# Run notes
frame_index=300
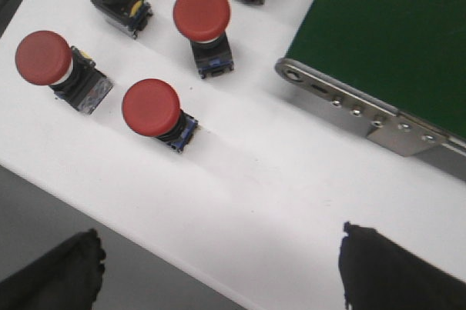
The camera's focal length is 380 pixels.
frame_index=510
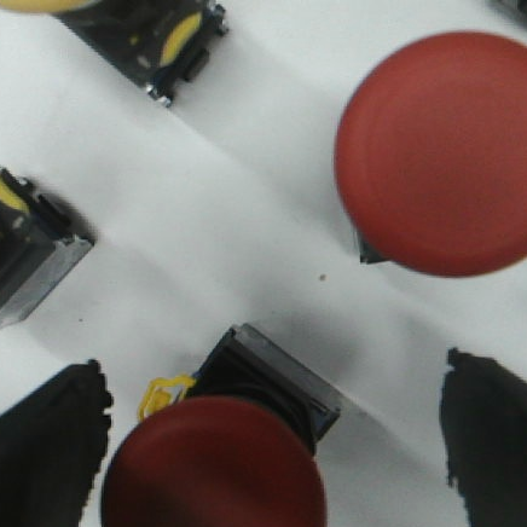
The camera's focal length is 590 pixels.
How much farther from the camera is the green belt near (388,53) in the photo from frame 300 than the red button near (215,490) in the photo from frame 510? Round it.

14 cm.

